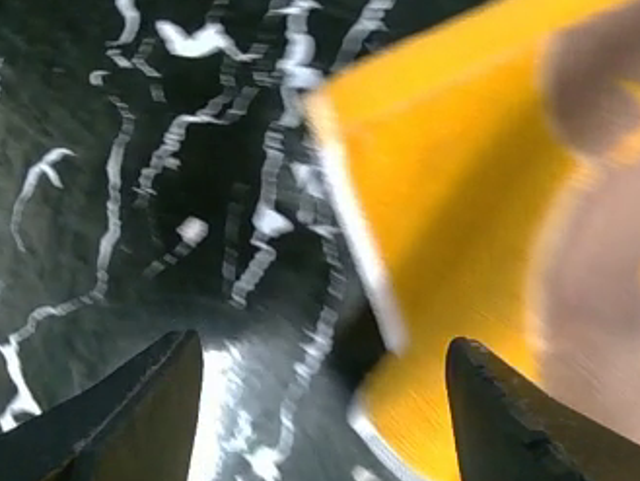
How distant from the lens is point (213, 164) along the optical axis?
0.652ft

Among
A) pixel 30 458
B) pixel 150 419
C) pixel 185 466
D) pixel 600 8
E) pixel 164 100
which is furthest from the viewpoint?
pixel 600 8

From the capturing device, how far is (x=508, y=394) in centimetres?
11.0

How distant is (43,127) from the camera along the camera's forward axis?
188 millimetres

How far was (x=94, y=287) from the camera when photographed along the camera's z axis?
19.7 centimetres

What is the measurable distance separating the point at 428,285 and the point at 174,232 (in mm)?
70

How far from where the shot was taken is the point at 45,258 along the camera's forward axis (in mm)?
193

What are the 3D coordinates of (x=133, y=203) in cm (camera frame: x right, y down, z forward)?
(-4.8, -0.9, 19.6)

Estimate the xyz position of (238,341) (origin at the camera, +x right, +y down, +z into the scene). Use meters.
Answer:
(-0.022, 0.028, 0.208)

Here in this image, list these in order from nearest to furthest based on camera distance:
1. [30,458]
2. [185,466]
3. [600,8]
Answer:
[30,458] < [185,466] < [600,8]

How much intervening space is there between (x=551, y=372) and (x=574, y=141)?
0.066 m

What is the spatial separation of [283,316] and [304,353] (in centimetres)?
1.3

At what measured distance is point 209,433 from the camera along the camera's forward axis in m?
0.211

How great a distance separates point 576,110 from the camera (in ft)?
0.698

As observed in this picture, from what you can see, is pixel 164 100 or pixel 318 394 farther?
pixel 318 394

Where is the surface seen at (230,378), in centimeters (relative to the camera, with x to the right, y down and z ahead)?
(-2.5, 3.8, 21.0)

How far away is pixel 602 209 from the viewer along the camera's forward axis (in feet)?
0.714

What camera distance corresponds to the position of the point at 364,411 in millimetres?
193

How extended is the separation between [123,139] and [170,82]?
0.018m

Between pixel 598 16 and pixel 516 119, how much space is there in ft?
0.125

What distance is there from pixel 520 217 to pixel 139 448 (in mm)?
133

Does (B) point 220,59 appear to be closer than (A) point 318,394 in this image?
Yes

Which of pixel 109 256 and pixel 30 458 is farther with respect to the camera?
pixel 109 256
